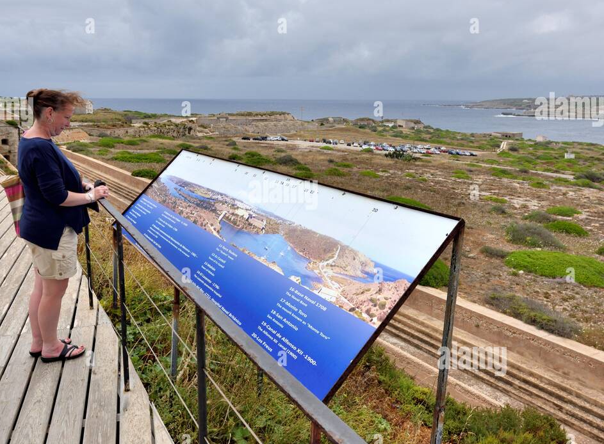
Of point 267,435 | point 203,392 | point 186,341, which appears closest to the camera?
point 203,392

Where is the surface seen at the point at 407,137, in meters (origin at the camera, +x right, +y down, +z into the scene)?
(16.58, -13.39, 73.54)

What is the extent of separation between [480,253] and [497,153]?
4437 cm

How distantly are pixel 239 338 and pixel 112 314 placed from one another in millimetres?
3042

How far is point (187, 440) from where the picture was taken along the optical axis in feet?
8.33

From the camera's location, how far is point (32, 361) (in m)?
3.06

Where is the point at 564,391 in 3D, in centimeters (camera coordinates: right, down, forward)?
(392, 255, 706)

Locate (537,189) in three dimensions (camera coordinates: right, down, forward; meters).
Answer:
(12.05, -1.66, 24.23)

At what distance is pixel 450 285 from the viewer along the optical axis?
2.72 metres

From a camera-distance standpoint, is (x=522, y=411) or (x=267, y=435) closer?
(x=267, y=435)

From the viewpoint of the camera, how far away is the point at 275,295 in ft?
9.01

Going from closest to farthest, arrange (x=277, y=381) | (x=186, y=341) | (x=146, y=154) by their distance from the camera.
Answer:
(x=277, y=381)
(x=186, y=341)
(x=146, y=154)

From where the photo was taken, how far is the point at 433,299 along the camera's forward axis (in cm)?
926

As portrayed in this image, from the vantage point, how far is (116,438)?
2407 mm

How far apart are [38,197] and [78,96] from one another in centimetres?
61

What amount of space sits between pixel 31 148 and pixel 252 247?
1.46 metres

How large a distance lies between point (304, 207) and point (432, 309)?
684 centimetres

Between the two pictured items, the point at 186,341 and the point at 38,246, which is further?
the point at 186,341

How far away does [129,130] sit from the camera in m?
48.0

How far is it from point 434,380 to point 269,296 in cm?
578

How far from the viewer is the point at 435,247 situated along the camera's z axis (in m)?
2.42

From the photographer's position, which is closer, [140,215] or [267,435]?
[267,435]

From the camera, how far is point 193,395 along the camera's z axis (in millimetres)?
3125
